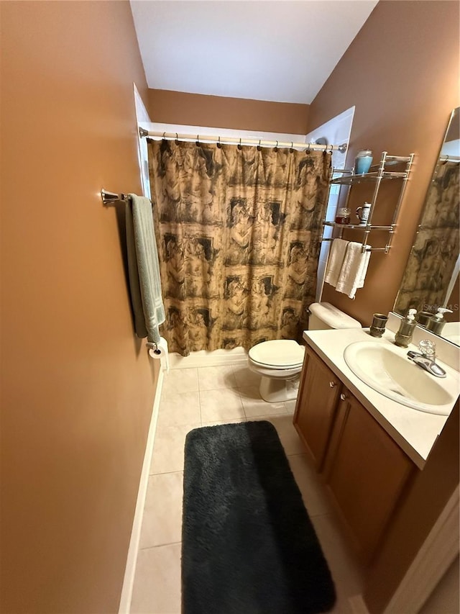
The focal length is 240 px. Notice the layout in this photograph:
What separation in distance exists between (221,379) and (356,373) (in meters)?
1.40

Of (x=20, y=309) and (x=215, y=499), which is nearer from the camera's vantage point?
(x=20, y=309)

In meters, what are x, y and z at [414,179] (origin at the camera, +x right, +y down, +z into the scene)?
(1.03, -0.71, 1.32)

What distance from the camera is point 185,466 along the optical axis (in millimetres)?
1471

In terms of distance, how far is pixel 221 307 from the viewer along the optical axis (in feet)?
7.36

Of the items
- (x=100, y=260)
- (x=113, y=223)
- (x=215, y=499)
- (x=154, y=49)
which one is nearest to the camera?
(x=100, y=260)

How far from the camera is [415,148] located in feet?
4.29

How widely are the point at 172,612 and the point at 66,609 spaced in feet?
2.18

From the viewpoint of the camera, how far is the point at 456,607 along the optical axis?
60cm

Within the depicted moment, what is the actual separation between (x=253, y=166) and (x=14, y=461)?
206 centimetres

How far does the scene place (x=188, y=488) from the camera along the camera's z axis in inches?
53.5

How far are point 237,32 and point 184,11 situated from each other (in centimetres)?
35

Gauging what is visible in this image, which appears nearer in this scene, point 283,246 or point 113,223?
point 113,223

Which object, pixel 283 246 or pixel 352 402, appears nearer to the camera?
pixel 352 402

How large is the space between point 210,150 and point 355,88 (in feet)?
3.60

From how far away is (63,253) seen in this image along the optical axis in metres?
0.60

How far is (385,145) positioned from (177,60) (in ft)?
5.33

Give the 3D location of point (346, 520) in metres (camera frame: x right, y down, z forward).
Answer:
(0.53, 0.96, 1.07)

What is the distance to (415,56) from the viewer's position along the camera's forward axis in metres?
1.25

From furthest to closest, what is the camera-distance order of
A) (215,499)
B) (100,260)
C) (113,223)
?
(215,499)
(113,223)
(100,260)

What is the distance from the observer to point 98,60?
830 millimetres

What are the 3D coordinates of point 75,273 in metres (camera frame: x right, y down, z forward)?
(-0.43, -0.09, 0.65)

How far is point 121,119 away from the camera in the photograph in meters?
1.15
